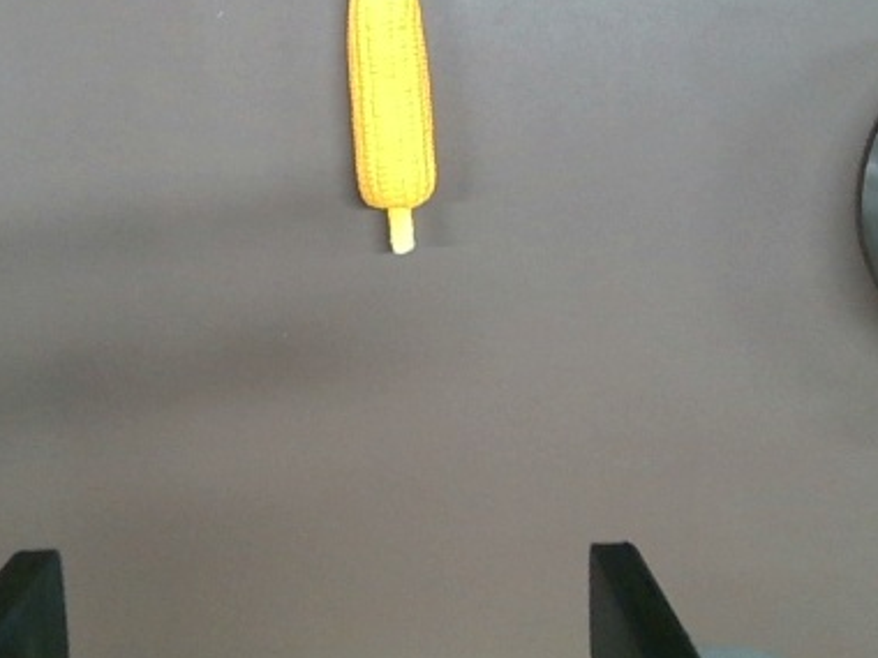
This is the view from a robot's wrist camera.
What move in the plane at right angles to the fingers makes the tool tip face the corn at [391, 114] head-on? That's 1.6 centimetres right and 8.6 centimetres up.
How far is the corn at [391, 114] beyond where the jaws currently end, along the gripper axis? Around 38.1 centimetres forward.
